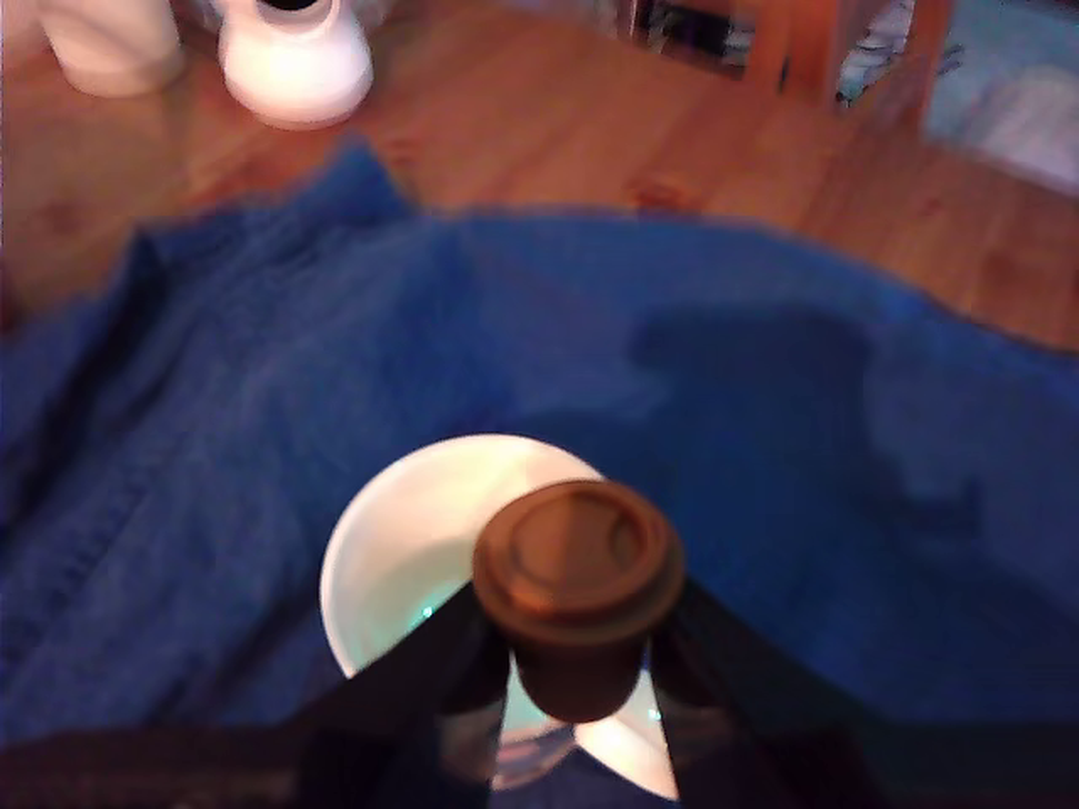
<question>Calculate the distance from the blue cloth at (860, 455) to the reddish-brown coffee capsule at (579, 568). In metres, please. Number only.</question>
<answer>0.229</answer>
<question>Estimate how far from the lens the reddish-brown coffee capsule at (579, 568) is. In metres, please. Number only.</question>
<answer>0.102</answer>
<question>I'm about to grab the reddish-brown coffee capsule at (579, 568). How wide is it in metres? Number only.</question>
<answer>0.027</answer>
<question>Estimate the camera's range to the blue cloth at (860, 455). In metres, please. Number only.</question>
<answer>0.298</answer>
